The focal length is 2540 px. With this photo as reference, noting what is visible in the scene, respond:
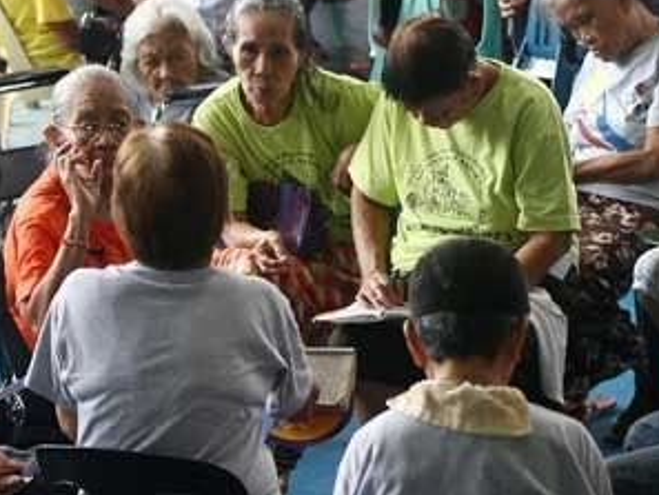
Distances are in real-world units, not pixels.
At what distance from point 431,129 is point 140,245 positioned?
128 centimetres

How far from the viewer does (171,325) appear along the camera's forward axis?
413cm

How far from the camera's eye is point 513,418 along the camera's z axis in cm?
371

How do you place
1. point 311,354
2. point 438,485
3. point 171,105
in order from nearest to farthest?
point 438,485
point 311,354
point 171,105

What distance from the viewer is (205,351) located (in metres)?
4.11

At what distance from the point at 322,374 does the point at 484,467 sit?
3.76 ft

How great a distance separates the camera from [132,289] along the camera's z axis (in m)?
4.17

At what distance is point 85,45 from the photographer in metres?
7.07

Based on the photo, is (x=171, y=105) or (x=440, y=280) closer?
(x=440, y=280)

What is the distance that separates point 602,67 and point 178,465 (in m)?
2.12

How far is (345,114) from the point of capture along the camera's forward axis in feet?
18.3

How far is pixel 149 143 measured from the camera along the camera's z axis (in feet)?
13.7

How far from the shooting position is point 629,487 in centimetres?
470

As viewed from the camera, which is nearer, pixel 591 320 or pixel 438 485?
pixel 438 485

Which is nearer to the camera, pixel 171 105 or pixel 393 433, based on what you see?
pixel 393 433

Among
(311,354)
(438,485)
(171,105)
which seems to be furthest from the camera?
(171,105)

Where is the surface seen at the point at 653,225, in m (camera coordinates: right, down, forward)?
(0.73, -0.05, 5.70)

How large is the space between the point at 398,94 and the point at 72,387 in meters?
1.24

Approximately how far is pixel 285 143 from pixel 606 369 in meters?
0.86

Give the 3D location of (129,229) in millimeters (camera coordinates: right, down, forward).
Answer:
(-329, -29, 4190)

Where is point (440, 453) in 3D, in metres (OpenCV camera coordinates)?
(0.16, 0.30, 3.70)

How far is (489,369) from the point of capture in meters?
3.82

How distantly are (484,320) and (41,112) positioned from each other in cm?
520
